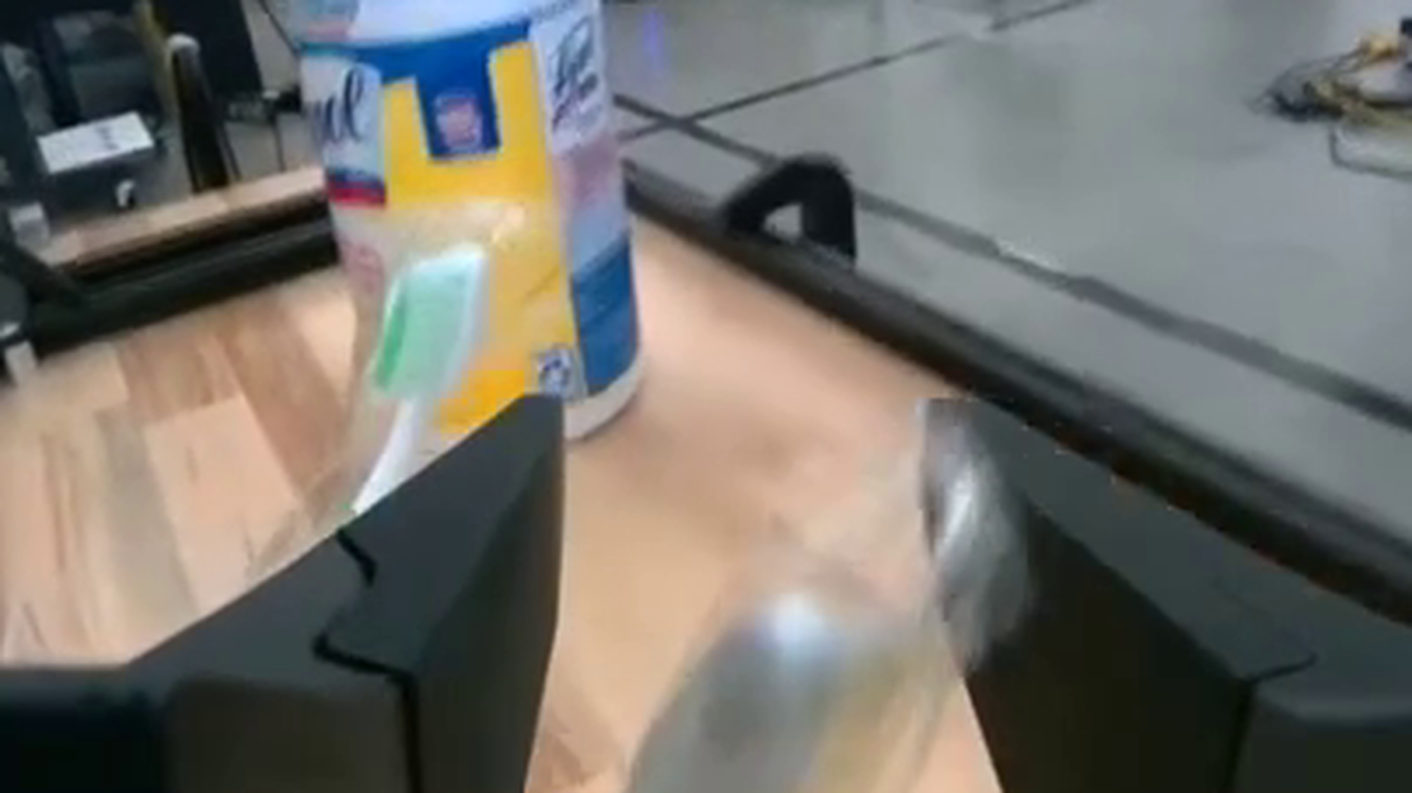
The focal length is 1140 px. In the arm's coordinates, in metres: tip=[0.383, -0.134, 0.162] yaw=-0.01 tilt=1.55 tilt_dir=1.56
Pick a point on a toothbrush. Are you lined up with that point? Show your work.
Toothbrush: at (438, 295)
Where the gripper would land if it went straight down: below the picture
Offset right in the picture ≈ -0.044 m
Offset up in the picture ≈ 0.073 m
Picture right, in the arm's axes = (cos(yaw), sin(yaw)) = (cos(-0.01), sin(-0.01)) = (1.000, -0.010)
Picture up, in the arm's axes = (-sin(yaw), cos(yaw)) = (0.010, 1.000)
Move = offset right × picture right + offset up × picture up = -0.044 × (1.000, -0.010) + 0.073 × (0.010, 1.000) = (-0.043, 0.073) m
Goal = tip + move = (0.383, -0.134) + (-0.043, 0.073) = (0.340, -0.061) m
Distance to move = √((-0.043)² + 0.073²) = 0.085 m
Lined up (within 0.02 m)? 0.085 ≥ 0.02, so no
